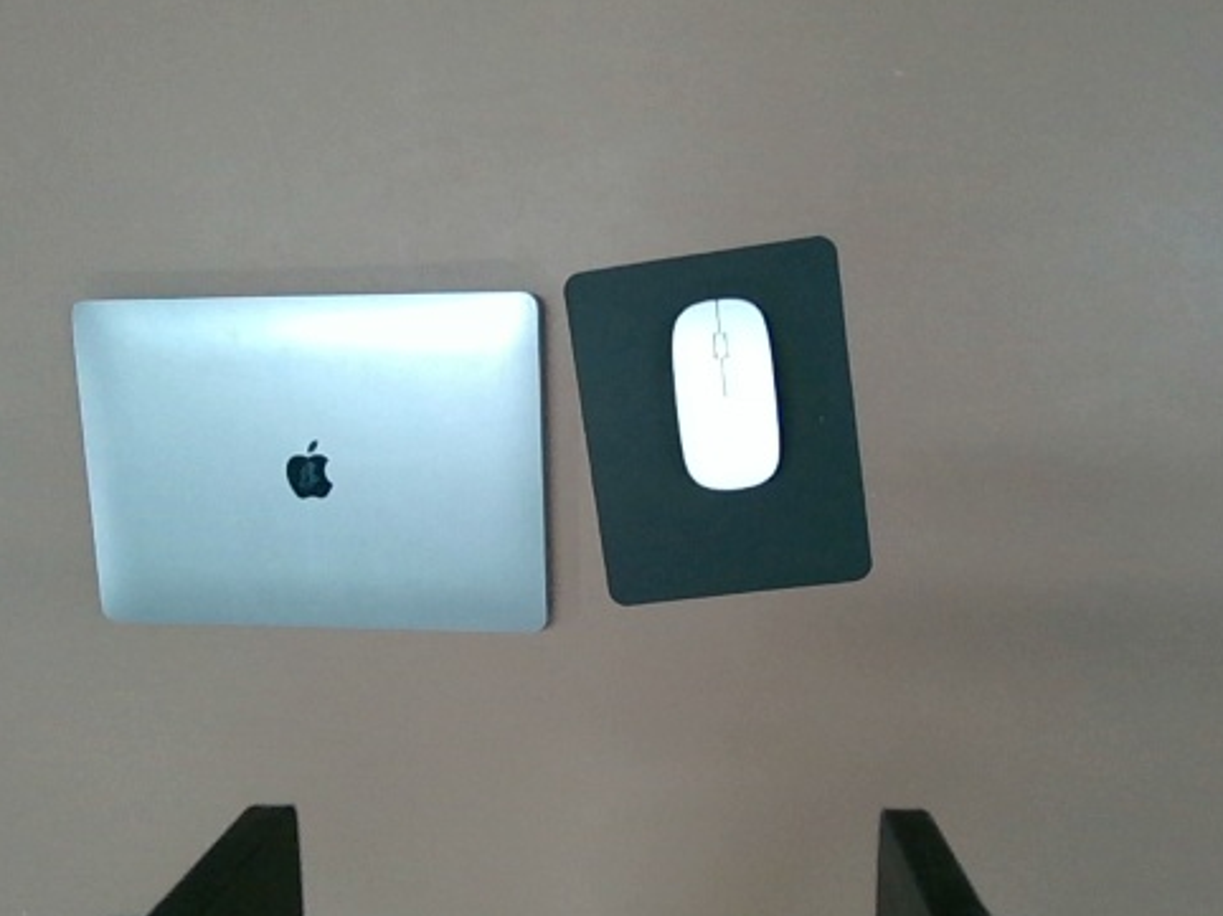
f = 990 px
Sliding the laptop straight sideways out of the frame, which way is the shorter trip, right or left? Format: JSON
=> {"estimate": "left"}
A snug case is made for the mouse and another for the laptop. Which case should the gripper reach for to store the mouse, the smaller box or the bigger box? Format: JSON
=> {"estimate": "the smaller box"}
If someone pokes the right side of the mouse from the camera's perspective, does it slide farther or closer with respect to the laptop? Format: JSON
=> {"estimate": "closer"}
